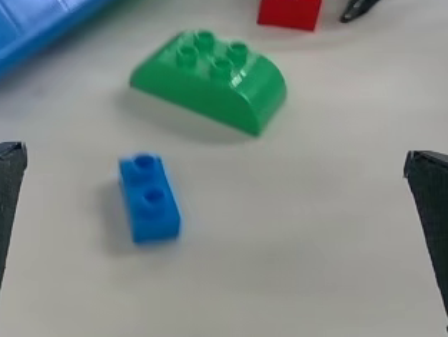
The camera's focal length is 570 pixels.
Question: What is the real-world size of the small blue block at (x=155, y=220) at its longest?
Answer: about 3.3 cm

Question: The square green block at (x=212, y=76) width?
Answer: about 3.7 cm

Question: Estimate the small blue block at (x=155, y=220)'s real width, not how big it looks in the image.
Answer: about 1.6 cm

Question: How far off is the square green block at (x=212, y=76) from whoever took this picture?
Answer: about 23.9 cm

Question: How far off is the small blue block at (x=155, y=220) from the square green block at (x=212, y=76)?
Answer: about 7.6 cm

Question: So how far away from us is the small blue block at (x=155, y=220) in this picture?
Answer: about 18.9 cm

